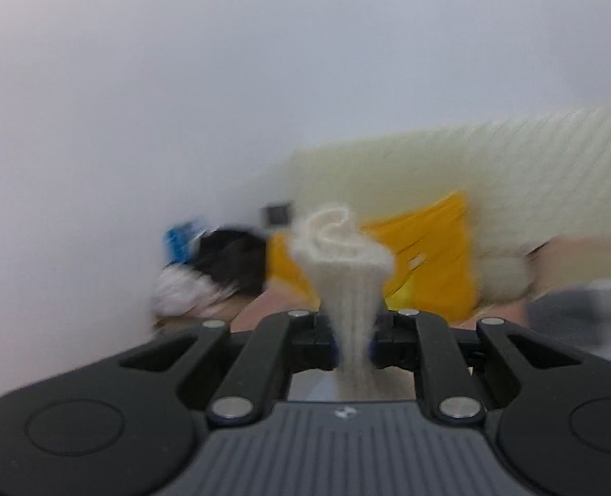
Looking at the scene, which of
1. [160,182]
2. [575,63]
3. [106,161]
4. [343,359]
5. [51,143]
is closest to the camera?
[343,359]

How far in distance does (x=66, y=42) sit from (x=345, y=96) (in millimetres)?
1084

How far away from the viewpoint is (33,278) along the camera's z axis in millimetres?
1089

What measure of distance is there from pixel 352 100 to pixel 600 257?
94.0cm

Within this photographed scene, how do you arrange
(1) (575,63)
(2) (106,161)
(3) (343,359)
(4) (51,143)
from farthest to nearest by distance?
(2) (106,161)
(4) (51,143)
(1) (575,63)
(3) (343,359)

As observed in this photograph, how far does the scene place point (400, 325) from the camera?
0.10m

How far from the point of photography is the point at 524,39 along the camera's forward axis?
0.91 meters

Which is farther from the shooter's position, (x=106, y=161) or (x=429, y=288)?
(x=106, y=161)

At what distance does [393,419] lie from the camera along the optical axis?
0.06 m

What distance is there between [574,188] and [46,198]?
166.4 centimetres

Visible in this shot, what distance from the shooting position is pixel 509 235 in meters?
1.00

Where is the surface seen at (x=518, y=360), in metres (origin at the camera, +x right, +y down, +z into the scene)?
(0.042, 0.024, 0.069)

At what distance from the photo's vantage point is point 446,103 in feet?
3.57

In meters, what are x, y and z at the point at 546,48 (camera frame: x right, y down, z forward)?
(0.710, -0.580, 0.880)

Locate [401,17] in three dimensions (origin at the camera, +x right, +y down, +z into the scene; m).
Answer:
(0.305, -0.760, 1.094)

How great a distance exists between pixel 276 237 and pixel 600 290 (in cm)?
98.5

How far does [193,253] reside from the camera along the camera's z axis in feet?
4.99

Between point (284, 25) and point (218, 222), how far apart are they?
0.89 m

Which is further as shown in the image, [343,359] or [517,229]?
[517,229]

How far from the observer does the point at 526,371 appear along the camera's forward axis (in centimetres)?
6.4

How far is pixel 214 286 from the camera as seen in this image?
1398mm

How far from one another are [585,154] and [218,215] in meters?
1.43

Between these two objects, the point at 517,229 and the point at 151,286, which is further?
the point at 151,286
